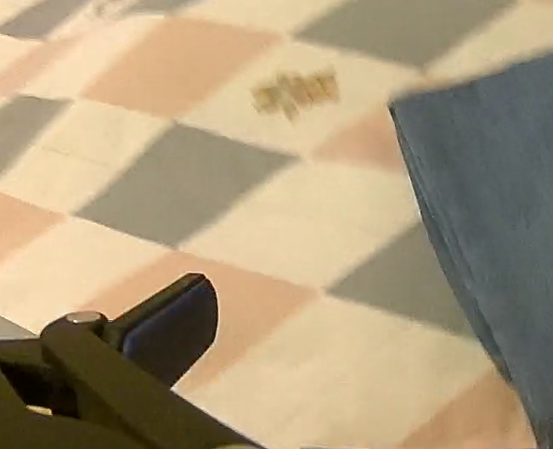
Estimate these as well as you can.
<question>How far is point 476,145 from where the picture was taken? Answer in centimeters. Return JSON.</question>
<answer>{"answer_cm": 47.4}</answer>
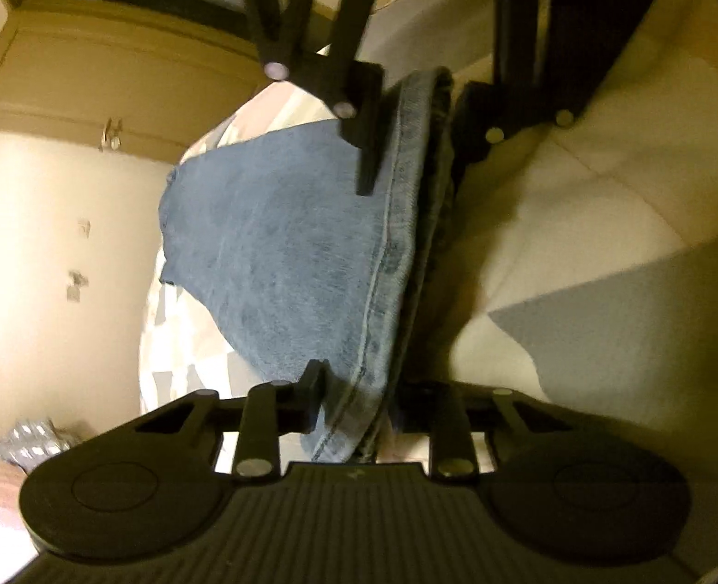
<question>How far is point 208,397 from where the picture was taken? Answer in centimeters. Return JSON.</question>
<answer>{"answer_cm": 8.9}</answer>
